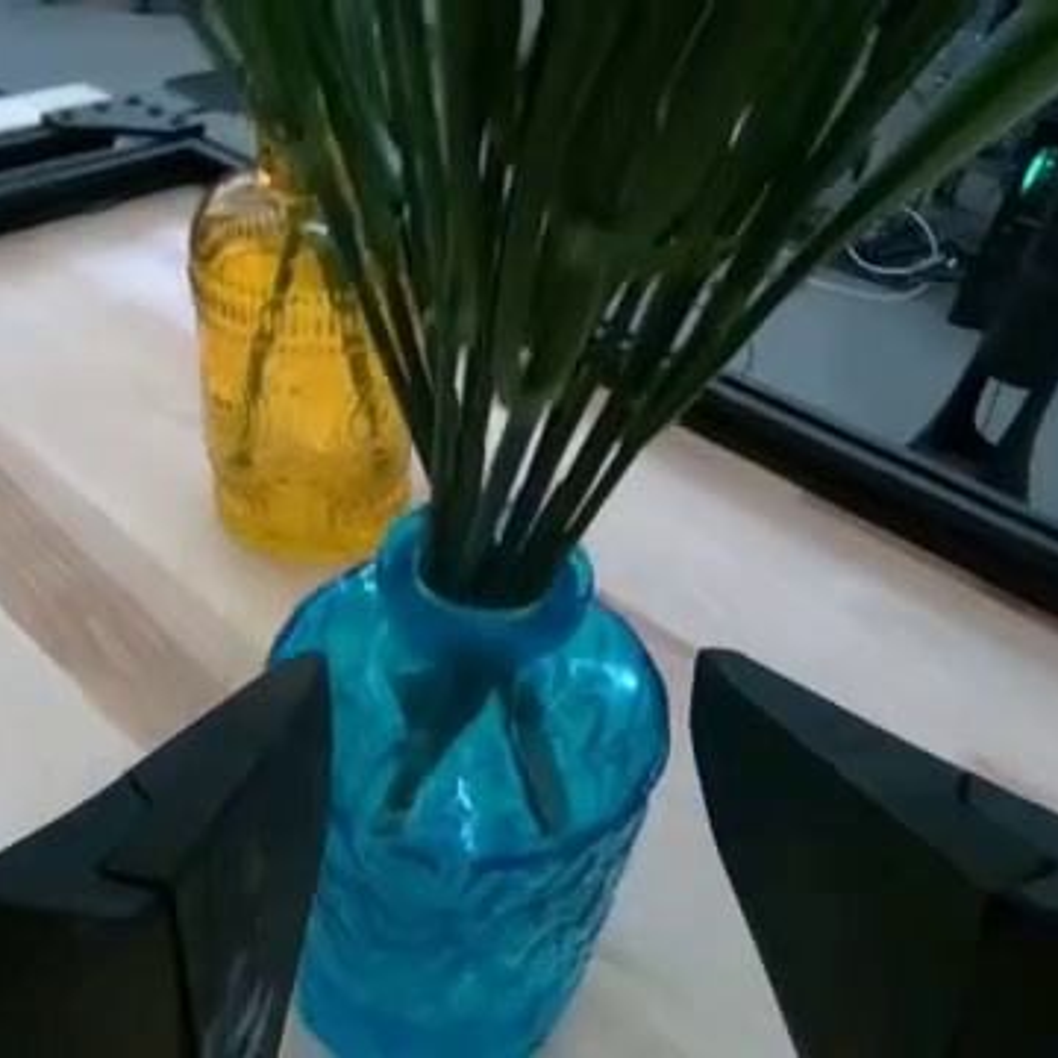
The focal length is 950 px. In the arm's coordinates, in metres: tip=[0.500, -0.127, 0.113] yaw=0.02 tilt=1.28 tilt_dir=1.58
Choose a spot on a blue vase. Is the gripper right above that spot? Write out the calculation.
Blue vase: at (501, 703)
Going straight down, the gripper lands at: (495, 842)
Gap right in the image ≈ 0.000 m
Gap up in the image ≈ 0.012 m
Image right, in the arm's axes = (cos(yaw), sin(yaw)) = (cos(0.02), sin(0.02)) = (1.000, 0.020)
Image up, in the arm's axes = (-sin(yaw), cos(yaw)) = (-0.020, 1.000)
Move = gap right · image right + gap up · image up = 0.000 · (1.000, 0.020) + 0.012 · (-0.020, 1.000) = (0.000, 0.012) m
Target = tip + move = (0.500, -0.127) + (0.000, 0.012) = (0.500, -0.115) m
Distance to move = √(0.000² + 0.012²) = 0.012 m
Lined up (within 0.02 m)? 0.012 < 0.02, so yes
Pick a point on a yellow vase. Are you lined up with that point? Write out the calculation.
Yellow vase: at (304, 427)
Going straight down, the gripper lands at: (495, 842)
Gap right in the image ≈ -0.041 m
Gap up in the image ≈ 0.151 m
Image right, in the arm's axes = (cos(yaw), sin(yaw)) = (cos(0.02), sin(0.02)) = (1.000, 0.020)
Image up, in the arm's axes = (-sin(yaw), cos(yaw)) = (-0.020, 1.000)
Move = gap right · image right + gap up · image up = -0.041 · (1.000, 0.020) + 0.151 · (-0.020, 1.000) = (-0.044, 0.150) m
Target = tip + move = (0.500, -0.127) + (-0.044, 0.150) = (0.456, 0.023) m
Distance to move = √((-0.044)² + 0.150²) = 0.156 m
Lined up (within 0.02 m)? 0.156 ≥ 0.02, so no
